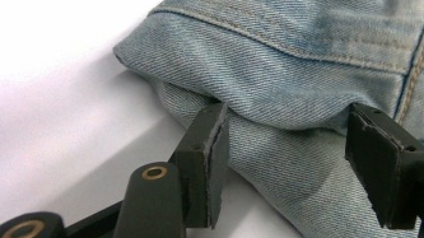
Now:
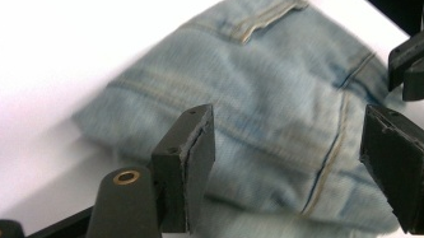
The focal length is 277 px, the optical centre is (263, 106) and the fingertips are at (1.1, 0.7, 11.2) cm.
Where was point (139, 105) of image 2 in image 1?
[185, 29]
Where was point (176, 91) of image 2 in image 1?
[223, 13]
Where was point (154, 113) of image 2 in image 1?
[203, 37]
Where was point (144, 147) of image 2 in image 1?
[192, 75]
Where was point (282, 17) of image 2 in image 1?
out of view
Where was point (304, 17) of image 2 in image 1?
out of view
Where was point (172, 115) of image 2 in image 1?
[222, 36]
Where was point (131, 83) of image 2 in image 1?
[173, 9]
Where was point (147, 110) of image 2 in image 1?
[194, 33]
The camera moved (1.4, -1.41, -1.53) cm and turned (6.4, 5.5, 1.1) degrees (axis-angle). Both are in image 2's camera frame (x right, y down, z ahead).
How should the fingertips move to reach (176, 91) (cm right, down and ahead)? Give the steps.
Same point in image 1: (223, 13)
Lens distortion: small
Without the rotation = (223, 13) rotated by (-6.4, -5.5, -1.1) degrees = (196, 46)
Parallax in y = 46 - 91 = -45 px
Pixels from centre = 46 - 106 = -60 px
Depth = (focal length * move down - pixels from centre * move ahead) / parallax = (277 * (-1.41) - (-60) * (-1.53)) / (-45) = (-390.57 - 91.8) / (-45) = -482.37 / (-45) = 10.7 cm
Right of the camera = (x - centre x) * depth / focal length = (176 - 263) * 10.7 / 277 = -3.4 cm
Down from the camera = (y - centre y) * depth / focal length = (91 - 106) * 10.7 / 277 = -0.6 cm
Offset = (right, down, depth) - fingertips = (-3.4, -0.6, 10.7) - (1.1, 0.7, 11.2) = (-4.5, -1.3, -0.5) cm
Between the fingers? maybe
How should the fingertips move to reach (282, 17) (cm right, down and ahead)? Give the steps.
Same point in image 1: out of view, so can't triangulate
Estimated depth ~ 19.8 cm
Right of the camera = (x - centre x) * depth / focal length = (282 - 263) * 19.8 / 277 = 1.4 cm
Down from the camera = (y - centre y) * depth / focal length = (17 - 106) * 19.8 / 277 = -6.4 cm
Offset = (right, down, depth) - fingertips = (1.4, -6.4, 19.8) - (1.1, 0.7, 11.2) = (0.3, -7.1, 8.6) cm
Between the fingers? no
